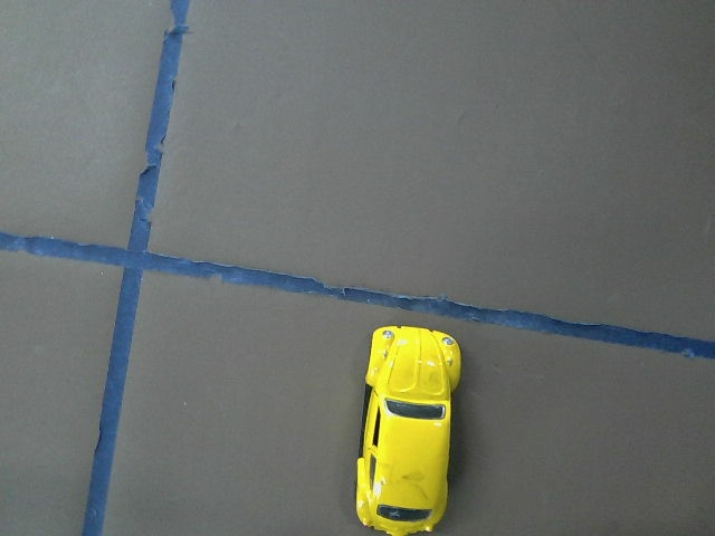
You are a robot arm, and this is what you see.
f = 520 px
### what depth is the spot at x=139, y=201 at
In cm, please. No need to be exact. Spell it out.
Twenty-eight centimetres

### Given 50 centimetres, is the spot at x=652, y=461 nearer the camera than that? Return a boolean.
True

### At what distance from the camera does the spot at x=437, y=144 appear, in cm? No need to be exact. Spell it out.
Twenty-nine centimetres

### Depth of the spot at x=374, y=232 from the viewer, in cm? No need to be exact. Spell it out.
Twenty-nine centimetres

### Distance of the spot at x=140, y=479 from the lens, in cm? No need to be exact. Spell it out.
Twenty-eight centimetres

